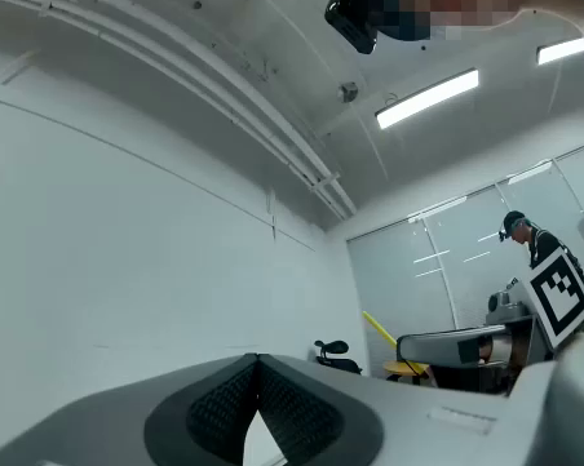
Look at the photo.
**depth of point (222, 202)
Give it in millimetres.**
1404 millimetres, roughly.

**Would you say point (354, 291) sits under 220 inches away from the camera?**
Yes

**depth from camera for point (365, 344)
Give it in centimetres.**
I'd say 213.2 centimetres.

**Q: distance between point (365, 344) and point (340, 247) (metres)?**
Best guess: 1.324 metres.

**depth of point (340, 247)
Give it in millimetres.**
Approximately 2786 millimetres.

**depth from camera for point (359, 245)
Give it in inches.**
I'd say 105.7 inches.

